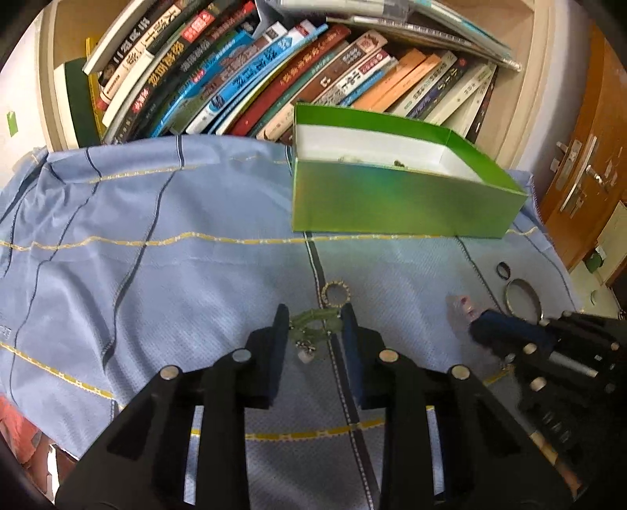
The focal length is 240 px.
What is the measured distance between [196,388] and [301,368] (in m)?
0.082

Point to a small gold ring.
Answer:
[336, 293]

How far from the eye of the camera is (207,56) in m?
0.215

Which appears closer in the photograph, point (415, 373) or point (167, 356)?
point (415, 373)

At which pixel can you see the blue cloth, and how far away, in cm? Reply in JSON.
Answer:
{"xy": [157, 283], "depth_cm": 16.5}

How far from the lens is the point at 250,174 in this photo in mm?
285

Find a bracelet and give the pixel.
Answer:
(316, 323)

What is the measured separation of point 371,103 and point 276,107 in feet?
0.486

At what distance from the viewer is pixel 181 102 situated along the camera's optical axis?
257 mm

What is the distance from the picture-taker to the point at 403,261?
8.18 inches

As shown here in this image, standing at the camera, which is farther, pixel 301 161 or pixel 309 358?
pixel 301 161

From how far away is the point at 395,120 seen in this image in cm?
32.7

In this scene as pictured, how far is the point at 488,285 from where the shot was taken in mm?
196

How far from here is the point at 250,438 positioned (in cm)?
10.1

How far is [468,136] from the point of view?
36.3 cm

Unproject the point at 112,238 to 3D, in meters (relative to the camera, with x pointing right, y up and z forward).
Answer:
(-0.215, 0.011, 0.191)

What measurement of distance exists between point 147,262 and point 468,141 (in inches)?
17.82

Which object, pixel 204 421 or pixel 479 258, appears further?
pixel 479 258

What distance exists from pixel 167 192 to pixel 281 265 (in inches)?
7.05

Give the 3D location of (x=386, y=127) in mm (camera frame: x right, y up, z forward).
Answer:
(116, 194, 336)
